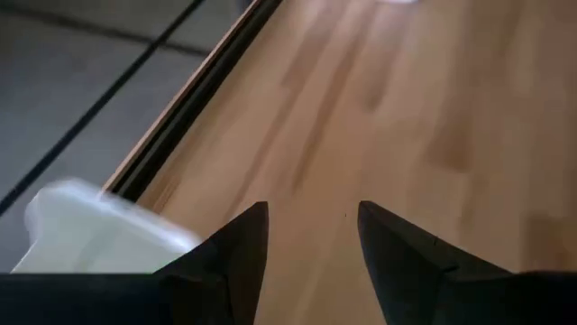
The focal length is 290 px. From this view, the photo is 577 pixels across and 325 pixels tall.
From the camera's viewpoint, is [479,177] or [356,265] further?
[479,177]

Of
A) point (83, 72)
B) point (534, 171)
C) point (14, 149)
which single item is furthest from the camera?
point (83, 72)

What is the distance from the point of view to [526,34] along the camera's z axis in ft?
1.101

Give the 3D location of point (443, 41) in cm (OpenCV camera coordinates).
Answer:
(18.3, -14.8, 34.6)

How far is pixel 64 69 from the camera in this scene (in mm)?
1847

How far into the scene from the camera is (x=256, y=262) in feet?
0.268

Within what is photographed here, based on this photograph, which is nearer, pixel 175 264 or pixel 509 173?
pixel 175 264

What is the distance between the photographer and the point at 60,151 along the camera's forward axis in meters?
1.484

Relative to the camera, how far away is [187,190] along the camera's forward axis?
27.7 centimetres

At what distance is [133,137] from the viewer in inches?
57.94

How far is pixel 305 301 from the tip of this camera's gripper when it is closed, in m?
0.135

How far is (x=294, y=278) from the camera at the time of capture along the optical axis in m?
0.226

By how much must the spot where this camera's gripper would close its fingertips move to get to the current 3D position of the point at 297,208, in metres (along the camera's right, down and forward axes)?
(-0.004, 0.019, 0.146)

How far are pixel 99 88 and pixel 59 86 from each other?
280 mm

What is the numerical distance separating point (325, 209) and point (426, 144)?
0.117 m

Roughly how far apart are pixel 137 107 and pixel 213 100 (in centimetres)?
146.9

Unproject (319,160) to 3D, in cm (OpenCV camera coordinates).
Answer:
(2.8, -0.5, 27.9)

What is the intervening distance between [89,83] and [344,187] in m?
2.009

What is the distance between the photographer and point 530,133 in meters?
0.268

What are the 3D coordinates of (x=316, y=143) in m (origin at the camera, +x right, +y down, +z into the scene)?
(0.026, -0.022, 0.289)

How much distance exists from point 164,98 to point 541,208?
1.676 m

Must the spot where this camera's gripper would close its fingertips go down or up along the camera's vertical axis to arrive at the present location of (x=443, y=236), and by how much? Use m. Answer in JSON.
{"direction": "down", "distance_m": 0.037}

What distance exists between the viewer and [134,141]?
145.6 centimetres

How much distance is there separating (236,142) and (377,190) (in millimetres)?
146

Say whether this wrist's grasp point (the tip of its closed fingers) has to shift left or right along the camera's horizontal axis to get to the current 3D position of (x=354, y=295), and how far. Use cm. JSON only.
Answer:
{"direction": "right", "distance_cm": 3.7}

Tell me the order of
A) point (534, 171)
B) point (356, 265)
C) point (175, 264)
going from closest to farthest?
point (175, 264), point (356, 265), point (534, 171)

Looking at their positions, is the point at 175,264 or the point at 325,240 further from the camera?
the point at 325,240
